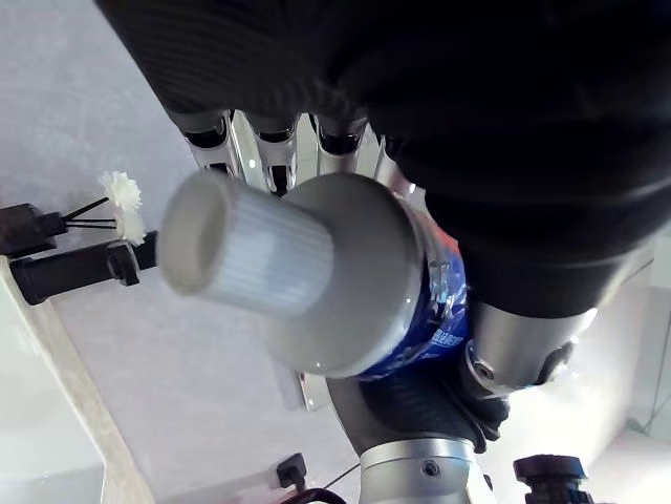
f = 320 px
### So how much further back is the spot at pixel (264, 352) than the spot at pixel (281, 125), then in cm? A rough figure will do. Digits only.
40

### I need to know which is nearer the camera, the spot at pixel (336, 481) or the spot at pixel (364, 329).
spot at pixel (364, 329)

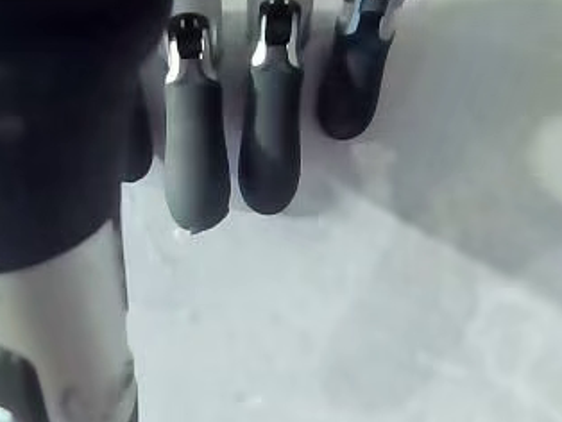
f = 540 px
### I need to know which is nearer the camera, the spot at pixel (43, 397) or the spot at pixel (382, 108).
spot at pixel (43, 397)

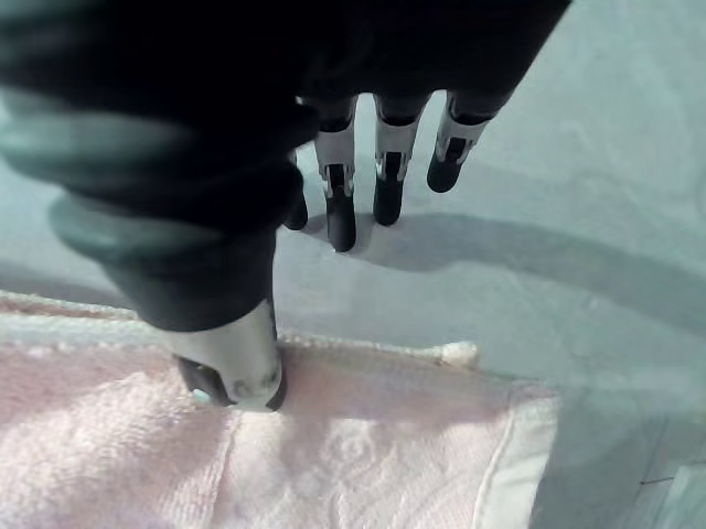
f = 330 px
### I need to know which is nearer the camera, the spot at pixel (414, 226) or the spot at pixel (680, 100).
spot at pixel (414, 226)

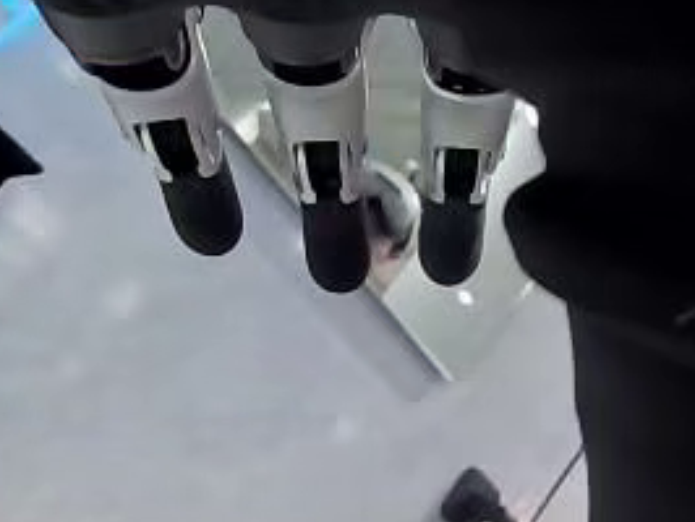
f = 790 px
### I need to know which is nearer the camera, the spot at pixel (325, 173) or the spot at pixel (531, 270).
spot at pixel (531, 270)

